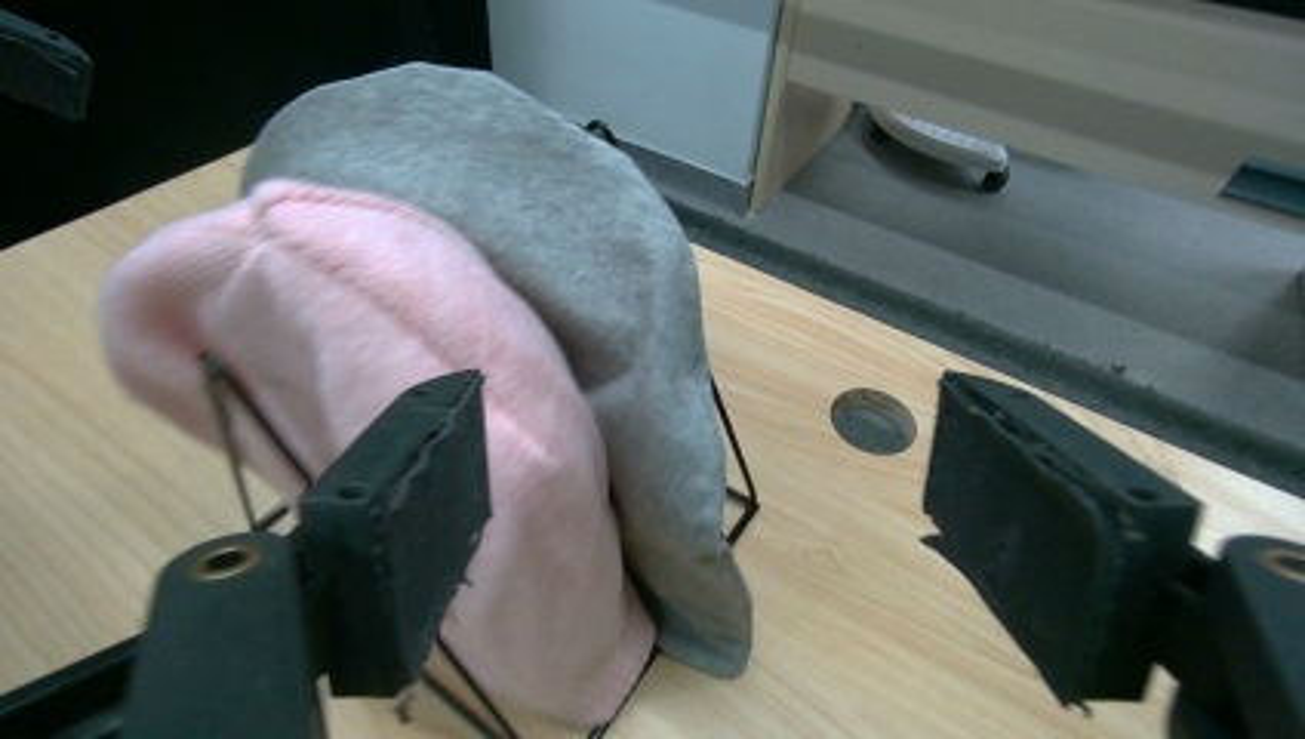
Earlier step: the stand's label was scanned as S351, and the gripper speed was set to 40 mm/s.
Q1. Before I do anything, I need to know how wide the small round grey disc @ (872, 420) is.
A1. 2.0in

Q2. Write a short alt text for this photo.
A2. A gripper reaches toward soft pink and grey hats hanging on a black wire stand on a wooden desk.

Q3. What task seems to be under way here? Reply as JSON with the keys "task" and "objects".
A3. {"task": "handling hats on a wire stand", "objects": ["pink hat", "grey hat", "black wire stand"]}

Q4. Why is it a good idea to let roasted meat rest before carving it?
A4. Resting helps the meat hold on to its juices, so less runs out when it is cut.

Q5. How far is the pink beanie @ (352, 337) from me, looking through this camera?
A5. 6.0in

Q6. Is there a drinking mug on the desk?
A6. No, there isn't one.

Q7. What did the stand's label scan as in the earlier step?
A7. The stand's label scanned as S351.

